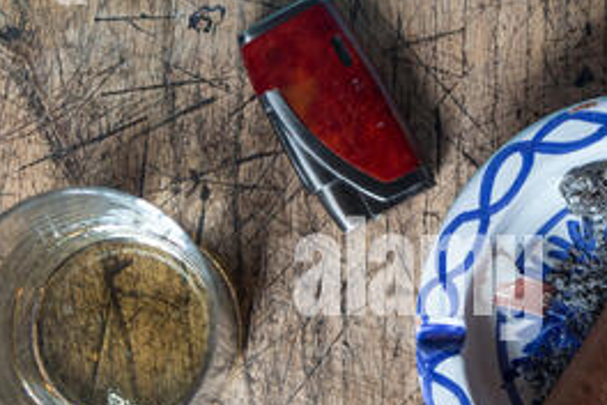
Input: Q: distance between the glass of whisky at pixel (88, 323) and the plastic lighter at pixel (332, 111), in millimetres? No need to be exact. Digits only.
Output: 101
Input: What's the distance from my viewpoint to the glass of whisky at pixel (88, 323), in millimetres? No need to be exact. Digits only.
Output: 313
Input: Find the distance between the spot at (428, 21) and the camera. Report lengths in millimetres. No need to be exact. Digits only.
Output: 312
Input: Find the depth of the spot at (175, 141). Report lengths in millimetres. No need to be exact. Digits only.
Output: 317
